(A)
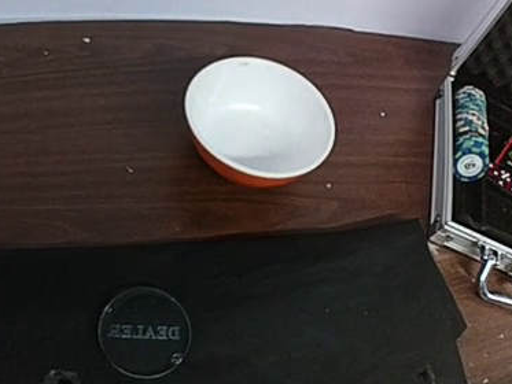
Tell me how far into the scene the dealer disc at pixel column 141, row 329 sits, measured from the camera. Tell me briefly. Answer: About 28.4 cm.
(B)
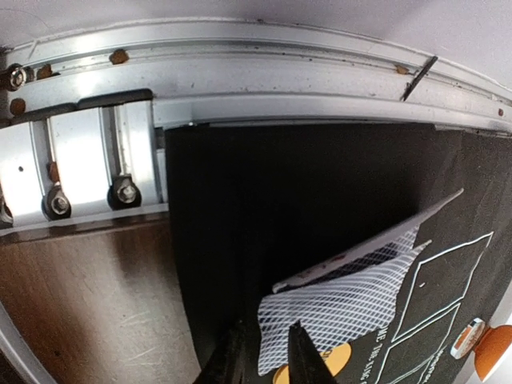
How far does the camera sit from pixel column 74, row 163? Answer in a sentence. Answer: The depth is 8.3 cm.
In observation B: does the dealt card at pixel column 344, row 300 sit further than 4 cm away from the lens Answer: yes
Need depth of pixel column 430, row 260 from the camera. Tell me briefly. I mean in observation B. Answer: 13.8 cm from the camera.
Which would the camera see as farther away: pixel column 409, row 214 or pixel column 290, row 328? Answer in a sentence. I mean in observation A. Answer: It would be pixel column 409, row 214.
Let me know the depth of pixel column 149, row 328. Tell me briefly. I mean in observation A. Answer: Estimated at 28.5 cm.
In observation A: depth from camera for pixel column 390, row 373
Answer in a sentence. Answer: Pixel column 390, row 373 sits about 31.1 cm away.
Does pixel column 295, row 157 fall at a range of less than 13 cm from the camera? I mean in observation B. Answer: yes
